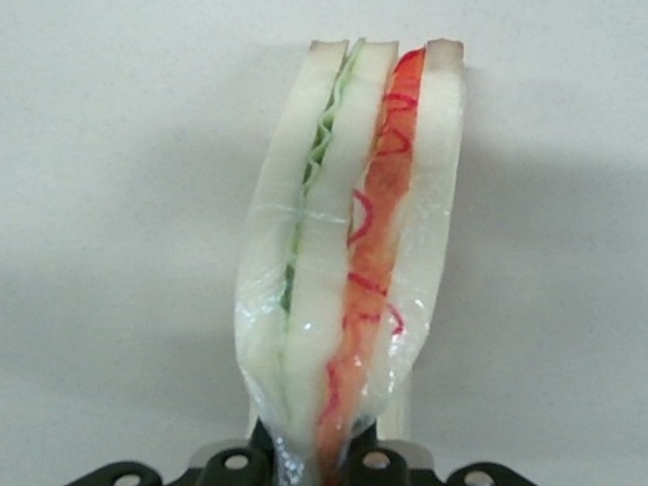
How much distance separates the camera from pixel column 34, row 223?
23.2 cm

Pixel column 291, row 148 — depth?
15.3 cm

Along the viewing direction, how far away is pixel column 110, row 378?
25.2 cm

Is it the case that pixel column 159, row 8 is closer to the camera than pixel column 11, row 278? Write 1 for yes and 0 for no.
1

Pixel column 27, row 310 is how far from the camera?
24.4 cm

